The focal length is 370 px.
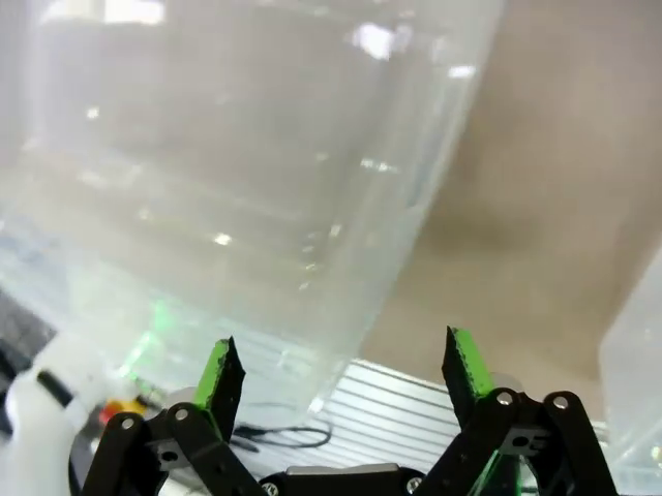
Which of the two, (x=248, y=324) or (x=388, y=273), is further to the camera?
(x=248, y=324)

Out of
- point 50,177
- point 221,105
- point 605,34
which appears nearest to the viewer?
point 605,34

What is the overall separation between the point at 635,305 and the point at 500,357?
3.89 inches

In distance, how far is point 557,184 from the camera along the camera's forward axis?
16.3 centimetres

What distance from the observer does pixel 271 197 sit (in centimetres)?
20.8

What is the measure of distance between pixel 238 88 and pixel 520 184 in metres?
0.153

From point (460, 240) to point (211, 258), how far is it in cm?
15.7

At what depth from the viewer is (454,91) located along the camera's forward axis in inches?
6.16

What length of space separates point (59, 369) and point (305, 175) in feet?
1.428

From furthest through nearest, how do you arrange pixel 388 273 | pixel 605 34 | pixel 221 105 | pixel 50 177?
pixel 50 177 > pixel 388 273 > pixel 221 105 > pixel 605 34

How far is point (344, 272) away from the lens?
0.723ft

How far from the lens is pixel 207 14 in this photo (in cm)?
16.2

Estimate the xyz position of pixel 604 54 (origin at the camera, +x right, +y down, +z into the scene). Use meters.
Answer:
(0.128, -0.095, 0.124)

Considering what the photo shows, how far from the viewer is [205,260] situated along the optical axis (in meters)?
0.243

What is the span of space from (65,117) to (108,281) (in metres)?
0.144

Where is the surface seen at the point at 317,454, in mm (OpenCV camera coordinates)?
(-26, 353, 603)

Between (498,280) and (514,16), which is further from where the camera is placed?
(498,280)

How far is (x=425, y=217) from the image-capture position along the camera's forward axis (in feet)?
0.627

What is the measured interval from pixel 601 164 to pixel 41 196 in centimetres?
40.8

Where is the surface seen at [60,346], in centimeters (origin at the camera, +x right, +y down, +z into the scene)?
(-37.2, 12.6, 41.0)

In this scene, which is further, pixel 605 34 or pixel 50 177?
pixel 50 177

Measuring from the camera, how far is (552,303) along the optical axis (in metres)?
0.196

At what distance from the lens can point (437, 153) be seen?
0.173 metres
